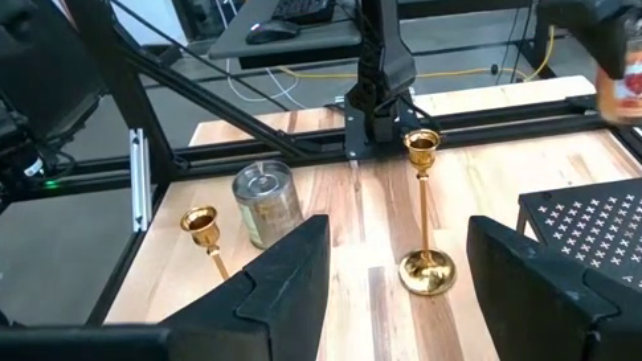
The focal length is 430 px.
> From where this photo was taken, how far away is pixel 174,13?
329 centimeters.
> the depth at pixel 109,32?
57 centimeters.
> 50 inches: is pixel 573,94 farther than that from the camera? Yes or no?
No.
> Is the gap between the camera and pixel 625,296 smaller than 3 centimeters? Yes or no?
No.
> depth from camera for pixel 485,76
251 centimeters.
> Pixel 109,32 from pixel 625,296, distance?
64 centimeters.
